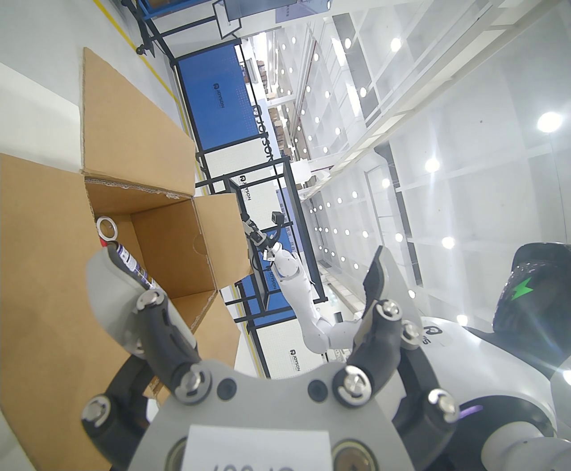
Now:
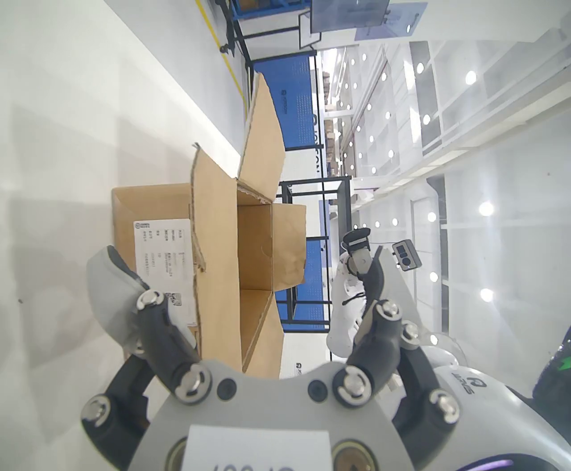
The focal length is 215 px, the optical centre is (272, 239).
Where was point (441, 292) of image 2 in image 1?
[408, 249]
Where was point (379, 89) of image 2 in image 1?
[314, 70]
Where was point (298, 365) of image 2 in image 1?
[292, 354]
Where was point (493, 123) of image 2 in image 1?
[423, 84]
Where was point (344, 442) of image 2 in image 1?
on the gripper
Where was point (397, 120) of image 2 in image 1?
[336, 97]
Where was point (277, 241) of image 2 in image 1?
[208, 236]
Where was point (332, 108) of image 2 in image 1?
[273, 95]
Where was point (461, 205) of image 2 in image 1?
[409, 166]
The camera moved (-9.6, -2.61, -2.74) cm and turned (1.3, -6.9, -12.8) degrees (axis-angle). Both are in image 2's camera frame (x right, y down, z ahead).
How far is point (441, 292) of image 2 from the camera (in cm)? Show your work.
In image 1: (408, 249)
Lens distortion: too large to triangulate
Depth by eye: about 485.9 cm
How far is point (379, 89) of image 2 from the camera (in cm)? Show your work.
In image 1: (314, 70)
Lens distortion: too large to triangulate
Depth by eye: about 538.2 cm
